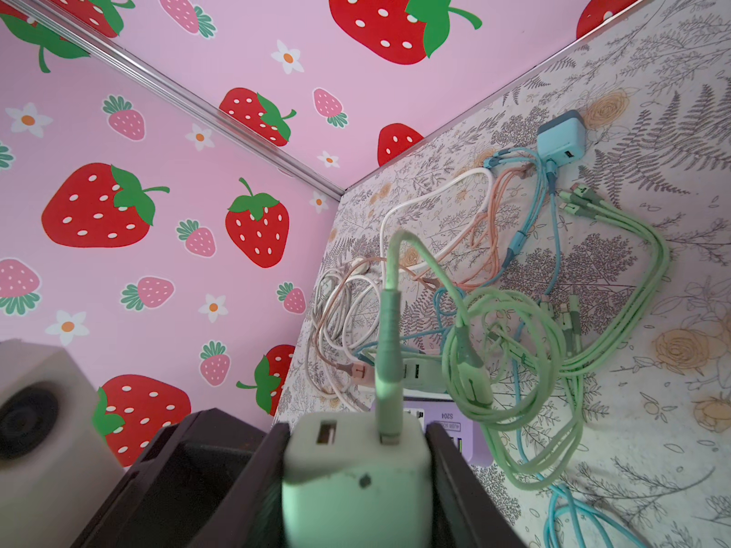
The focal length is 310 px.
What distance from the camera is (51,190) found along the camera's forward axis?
0.591 m

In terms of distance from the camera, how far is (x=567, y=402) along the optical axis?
0.264 meters

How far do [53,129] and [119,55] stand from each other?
20.1 centimetres

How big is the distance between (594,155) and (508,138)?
0.431ft

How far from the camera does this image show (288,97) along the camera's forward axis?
2.161 feet

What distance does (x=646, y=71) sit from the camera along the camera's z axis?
308mm

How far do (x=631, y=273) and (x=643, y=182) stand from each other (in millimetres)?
81

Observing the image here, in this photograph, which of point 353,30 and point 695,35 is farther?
point 353,30

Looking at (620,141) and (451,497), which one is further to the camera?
(620,141)

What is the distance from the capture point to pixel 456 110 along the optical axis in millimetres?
568

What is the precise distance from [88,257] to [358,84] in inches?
24.92

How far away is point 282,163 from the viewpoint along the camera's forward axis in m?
0.841

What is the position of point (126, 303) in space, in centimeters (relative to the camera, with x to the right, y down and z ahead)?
(-50.9, 5.8, 64.3)

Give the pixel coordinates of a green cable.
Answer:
[389, 294]

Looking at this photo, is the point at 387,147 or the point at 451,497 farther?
the point at 387,147

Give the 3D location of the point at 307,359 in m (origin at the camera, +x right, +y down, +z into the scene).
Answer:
(-0.124, 0.169, 0.652)

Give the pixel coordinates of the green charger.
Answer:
[354,469]

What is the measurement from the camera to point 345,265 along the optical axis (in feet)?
2.314

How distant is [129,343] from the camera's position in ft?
2.105
